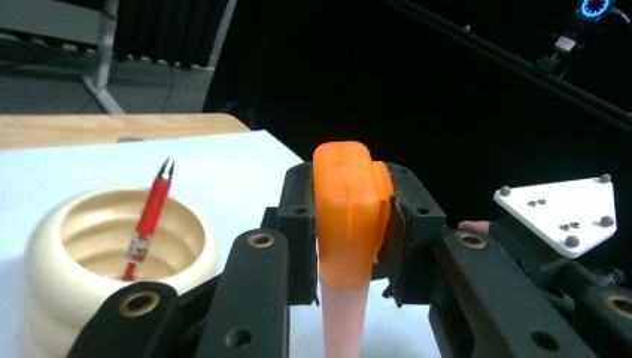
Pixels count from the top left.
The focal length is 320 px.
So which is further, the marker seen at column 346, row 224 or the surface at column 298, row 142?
In terms of distance to the camera, between the marker seen at column 346, row 224 and the surface at column 298, row 142 the larger belongs to the surface at column 298, row 142.
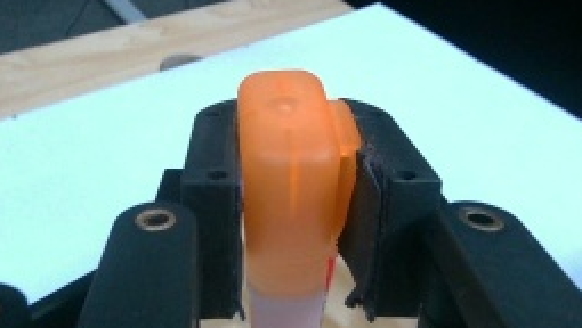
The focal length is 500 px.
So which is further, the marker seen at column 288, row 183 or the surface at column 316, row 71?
In terms of distance to the camera, between the marker seen at column 288, row 183 and the surface at column 316, row 71 the larger belongs to the surface at column 316, row 71.
